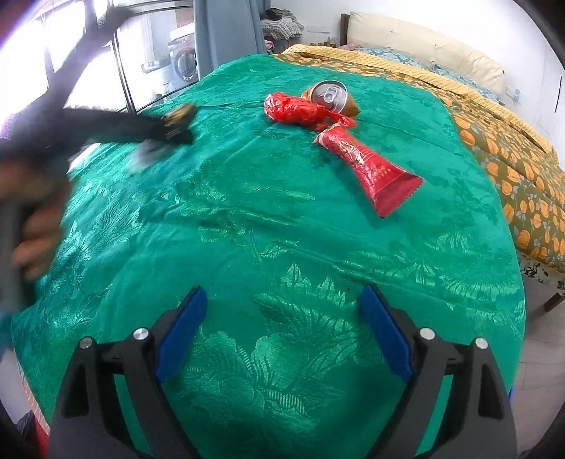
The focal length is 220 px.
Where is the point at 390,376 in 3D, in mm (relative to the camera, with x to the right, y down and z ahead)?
(53, 71, 80)

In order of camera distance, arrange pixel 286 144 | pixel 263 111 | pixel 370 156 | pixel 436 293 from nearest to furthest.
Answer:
pixel 436 293 < pixel 370 156 < pixel 286 144 < pixel 263 111

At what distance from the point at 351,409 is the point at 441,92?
0.998 m

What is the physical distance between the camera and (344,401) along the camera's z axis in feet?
0.247

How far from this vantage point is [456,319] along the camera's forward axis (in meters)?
0.092

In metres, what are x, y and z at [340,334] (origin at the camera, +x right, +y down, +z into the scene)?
(0.029, 0.051, 0.098)

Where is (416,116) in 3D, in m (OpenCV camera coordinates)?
(0.252, -0.220, 0.305)

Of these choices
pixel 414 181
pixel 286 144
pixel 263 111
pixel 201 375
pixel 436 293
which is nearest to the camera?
pixel 201 375

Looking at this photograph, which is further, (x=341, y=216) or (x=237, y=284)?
(x=341, y=216)

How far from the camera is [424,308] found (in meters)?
0.101

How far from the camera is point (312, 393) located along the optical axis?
7.9 cm

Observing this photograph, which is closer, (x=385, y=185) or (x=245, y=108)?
(x=385, y=185)

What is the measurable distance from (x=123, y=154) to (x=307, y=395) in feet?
1.171

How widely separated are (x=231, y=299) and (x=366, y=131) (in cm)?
25.3

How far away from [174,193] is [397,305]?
189 millimetres

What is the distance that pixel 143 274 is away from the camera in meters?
0.121

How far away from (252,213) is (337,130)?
4.66 inches

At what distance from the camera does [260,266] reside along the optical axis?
125 millimetres

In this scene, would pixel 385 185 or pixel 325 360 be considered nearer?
pixel 325 360

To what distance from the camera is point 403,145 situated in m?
0.224

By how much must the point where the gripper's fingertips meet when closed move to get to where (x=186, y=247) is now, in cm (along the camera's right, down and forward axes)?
(-6.5, -2.7, 0.5)

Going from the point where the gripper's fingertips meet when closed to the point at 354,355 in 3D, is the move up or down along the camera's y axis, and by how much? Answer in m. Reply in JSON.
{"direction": "down", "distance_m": 0.024}

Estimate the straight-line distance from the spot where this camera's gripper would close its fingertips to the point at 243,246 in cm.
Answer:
3.8

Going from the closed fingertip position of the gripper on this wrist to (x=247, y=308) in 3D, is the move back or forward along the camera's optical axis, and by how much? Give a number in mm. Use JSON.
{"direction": "back", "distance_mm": 21}

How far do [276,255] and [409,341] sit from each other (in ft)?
0.287

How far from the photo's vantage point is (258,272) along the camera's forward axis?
12.2cm

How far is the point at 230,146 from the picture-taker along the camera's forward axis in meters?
0.222
